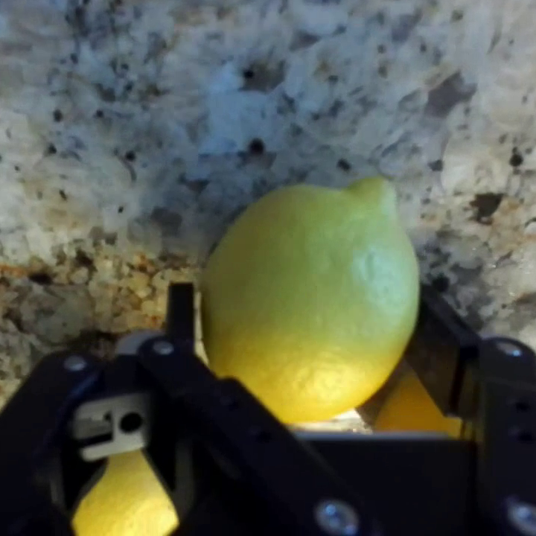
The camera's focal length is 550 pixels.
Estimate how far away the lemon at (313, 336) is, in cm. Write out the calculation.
True size ≈ 6.1 cm
Opposite edges: (298, 185), (322, 419)
Size in pixels = √((322 − 298)² + (419 − 185)²) = 235 px
Distance = focal length × true size ÷ size in pixels = 550 × 6.1 ÷ 235 = 14.3 cm
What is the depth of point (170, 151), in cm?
16.8
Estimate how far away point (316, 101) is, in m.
0.159
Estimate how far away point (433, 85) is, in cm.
15.5
